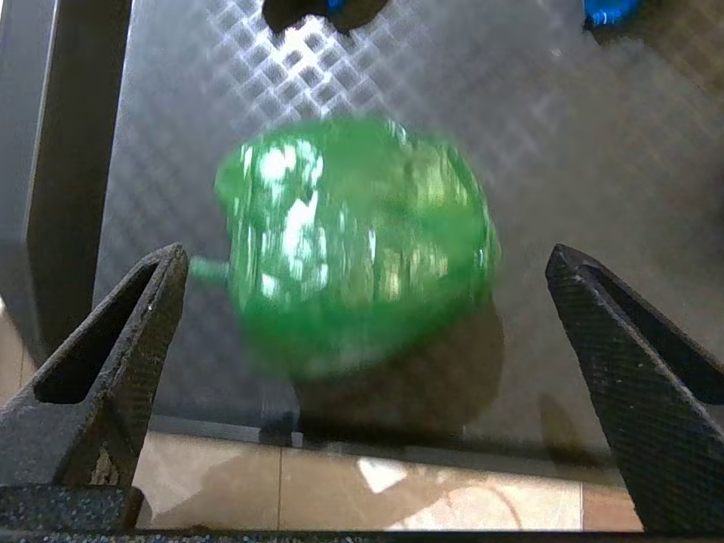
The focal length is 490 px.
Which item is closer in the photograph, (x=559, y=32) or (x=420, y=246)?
(x=420, y=246)

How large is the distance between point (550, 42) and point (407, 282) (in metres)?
0.125

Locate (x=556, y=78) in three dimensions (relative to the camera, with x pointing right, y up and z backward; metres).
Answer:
(0.073, 0.073, -0.190)

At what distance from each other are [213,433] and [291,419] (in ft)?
0.103

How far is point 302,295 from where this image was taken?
12.0 centimetres

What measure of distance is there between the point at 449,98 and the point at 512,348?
0.097m

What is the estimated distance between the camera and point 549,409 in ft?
0.606

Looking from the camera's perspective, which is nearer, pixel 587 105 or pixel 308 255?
pixel 308 255

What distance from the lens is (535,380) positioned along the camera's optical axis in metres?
0.185

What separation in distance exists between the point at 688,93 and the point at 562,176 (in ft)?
0.182

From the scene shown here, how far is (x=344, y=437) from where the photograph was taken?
186 mm

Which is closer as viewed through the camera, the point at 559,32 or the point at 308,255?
the point at 308,255

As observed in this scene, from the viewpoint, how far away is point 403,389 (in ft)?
0.605

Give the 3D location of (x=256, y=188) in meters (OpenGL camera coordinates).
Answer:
(-0.028, 0.022, -0.126)

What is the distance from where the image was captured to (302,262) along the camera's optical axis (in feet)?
0.398

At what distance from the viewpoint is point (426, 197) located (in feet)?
0.436

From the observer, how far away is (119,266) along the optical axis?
192mm

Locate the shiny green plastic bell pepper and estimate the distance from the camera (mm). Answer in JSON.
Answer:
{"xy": [354, 241], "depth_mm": 122}
